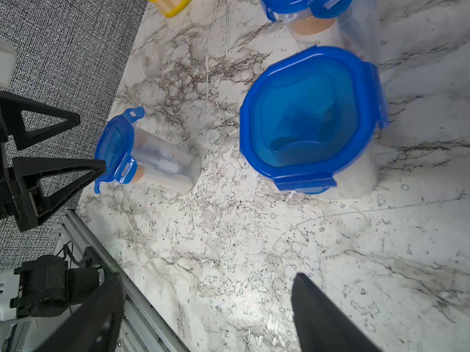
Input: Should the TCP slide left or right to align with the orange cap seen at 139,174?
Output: left
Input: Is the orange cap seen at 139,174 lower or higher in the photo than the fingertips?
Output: higher
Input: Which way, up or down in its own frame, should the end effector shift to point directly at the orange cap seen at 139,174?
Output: down
